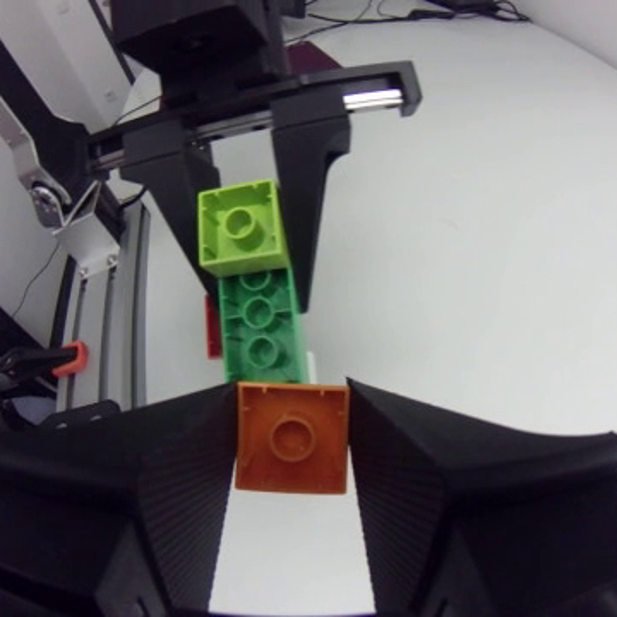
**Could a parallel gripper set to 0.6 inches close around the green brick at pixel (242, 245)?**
No.

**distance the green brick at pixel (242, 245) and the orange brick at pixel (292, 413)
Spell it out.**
Three inches.

